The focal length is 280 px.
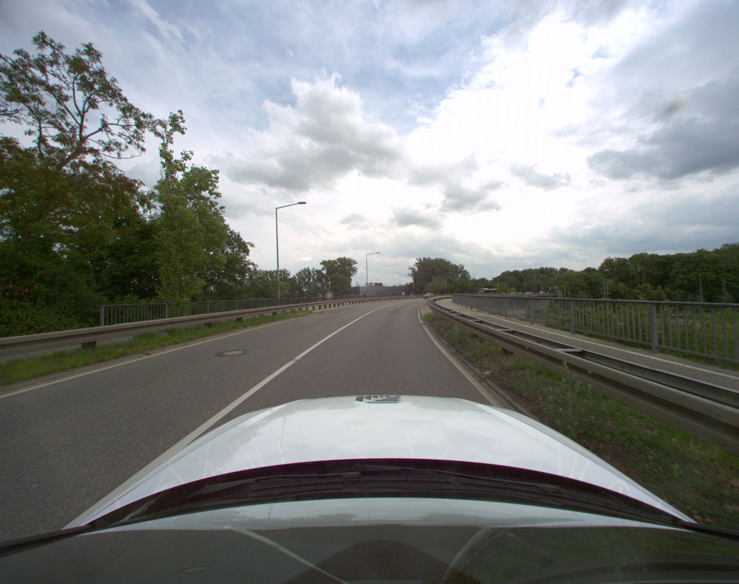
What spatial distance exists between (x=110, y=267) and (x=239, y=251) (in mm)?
8844

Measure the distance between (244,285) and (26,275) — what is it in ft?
53.3

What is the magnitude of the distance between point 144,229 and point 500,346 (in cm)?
2044

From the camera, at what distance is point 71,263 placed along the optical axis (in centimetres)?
947

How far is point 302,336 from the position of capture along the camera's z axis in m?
9.82

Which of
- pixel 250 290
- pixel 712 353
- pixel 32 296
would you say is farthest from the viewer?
pixel 250 290

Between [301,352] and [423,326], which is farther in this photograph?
[423,326]

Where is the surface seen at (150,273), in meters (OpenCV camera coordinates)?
(-12.19, -0.90, 15.05)

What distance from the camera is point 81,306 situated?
982 centimetres

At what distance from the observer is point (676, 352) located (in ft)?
16.3

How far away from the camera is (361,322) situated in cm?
1408

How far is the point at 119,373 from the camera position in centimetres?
537

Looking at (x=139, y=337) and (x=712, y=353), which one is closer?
(x=712, y=353)

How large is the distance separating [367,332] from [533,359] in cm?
722

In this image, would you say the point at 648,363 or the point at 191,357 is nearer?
the point at 648,363

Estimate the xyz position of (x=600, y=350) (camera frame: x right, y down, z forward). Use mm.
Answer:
(4843, 1272, 5941)

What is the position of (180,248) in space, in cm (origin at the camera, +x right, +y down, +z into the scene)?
(-898, -190, 1279)

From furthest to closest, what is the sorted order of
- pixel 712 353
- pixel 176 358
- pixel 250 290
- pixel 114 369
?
pixel 250 290 → pixel 176 358 → pixel 114 369 → pixel 712 353

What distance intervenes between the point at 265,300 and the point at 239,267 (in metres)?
4.54

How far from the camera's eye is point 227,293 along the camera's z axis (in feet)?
72.5

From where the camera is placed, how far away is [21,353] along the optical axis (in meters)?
4.89

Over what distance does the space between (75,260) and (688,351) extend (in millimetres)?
16924

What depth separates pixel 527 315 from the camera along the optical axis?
10361 mm
